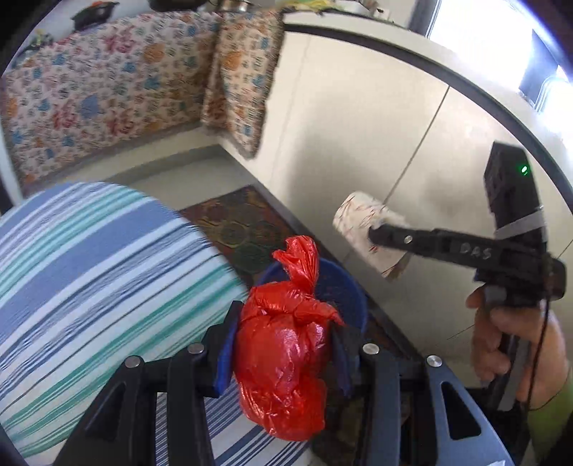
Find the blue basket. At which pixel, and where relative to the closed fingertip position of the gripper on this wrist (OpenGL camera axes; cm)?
(353, 290), offset (17.1, -7.0, -37.7)

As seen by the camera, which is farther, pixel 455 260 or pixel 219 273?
pixel 219 273

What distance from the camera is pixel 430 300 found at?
50.3 cm

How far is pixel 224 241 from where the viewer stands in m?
0.80

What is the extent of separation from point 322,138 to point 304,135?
7.1 centimetres

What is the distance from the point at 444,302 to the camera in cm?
46.7

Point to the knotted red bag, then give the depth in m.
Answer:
(282,358), 0.085 m

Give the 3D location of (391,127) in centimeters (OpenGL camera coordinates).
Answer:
(25.4, 28.0, -41.0)

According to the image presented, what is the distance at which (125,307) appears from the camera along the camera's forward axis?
161mm

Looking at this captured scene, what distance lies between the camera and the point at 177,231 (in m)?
0.23

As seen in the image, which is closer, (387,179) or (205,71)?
(387,179)

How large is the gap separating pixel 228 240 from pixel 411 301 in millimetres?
658

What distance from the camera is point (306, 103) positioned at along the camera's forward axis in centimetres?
55.6

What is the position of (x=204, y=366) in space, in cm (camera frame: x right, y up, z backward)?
(-2.9, -4.4, -6.9)

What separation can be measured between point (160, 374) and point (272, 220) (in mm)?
878

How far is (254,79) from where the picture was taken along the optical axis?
0.60 m

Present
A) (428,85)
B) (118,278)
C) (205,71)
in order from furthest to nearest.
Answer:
(205,71) → (428,85) → (118,278)

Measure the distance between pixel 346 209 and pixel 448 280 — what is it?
433 millimetres

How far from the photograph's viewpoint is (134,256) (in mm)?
195
